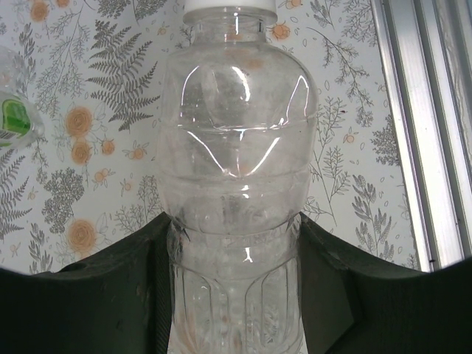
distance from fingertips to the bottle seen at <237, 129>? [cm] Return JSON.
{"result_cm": 7.2}

